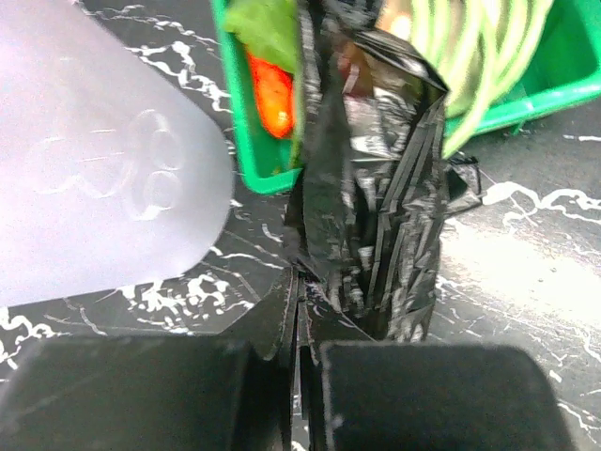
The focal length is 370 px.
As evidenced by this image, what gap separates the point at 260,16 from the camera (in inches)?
11.52

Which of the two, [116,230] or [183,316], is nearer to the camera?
[116,230]

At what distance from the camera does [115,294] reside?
389mm

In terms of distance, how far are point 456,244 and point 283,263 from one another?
0.481 ft

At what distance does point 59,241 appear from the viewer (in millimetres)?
194

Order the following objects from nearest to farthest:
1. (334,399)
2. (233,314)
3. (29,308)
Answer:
(334,399)
(233,314)
(29,308)

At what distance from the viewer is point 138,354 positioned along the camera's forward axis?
33 millimetres

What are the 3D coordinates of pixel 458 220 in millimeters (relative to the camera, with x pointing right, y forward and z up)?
(123, 286, 7)

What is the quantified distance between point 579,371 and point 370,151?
0.23 m

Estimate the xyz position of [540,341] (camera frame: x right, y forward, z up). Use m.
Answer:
(0.172, 0.261, -0.081)

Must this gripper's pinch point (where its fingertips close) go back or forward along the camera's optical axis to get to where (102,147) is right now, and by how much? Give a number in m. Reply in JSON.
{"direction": "forward", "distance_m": 0.047}

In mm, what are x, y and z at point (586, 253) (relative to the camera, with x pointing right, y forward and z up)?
(202, 257, -17)

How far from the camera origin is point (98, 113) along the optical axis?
192 millimetres

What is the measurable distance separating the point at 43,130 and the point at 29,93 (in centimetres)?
1.6

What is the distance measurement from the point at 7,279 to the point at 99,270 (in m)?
0.06

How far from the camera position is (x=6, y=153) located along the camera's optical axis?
14.9 centimetres

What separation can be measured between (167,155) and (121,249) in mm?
71

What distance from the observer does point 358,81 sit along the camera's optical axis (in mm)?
160

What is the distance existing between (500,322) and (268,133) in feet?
0.78

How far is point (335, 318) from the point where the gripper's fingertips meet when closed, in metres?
0.06

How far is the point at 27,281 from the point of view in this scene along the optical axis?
0.20m

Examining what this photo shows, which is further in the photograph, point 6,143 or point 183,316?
point 183,316

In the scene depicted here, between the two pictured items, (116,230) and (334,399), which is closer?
(334,399)

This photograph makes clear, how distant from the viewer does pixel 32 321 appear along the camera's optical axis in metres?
0.43

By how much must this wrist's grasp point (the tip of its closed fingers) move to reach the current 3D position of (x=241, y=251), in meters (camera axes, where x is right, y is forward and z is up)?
(-0.055, 0.196, -0.002)

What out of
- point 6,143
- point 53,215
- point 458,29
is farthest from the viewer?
point 458,29

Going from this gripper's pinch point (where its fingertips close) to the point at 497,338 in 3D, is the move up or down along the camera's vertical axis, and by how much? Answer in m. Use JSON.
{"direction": "down", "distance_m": 0.062}
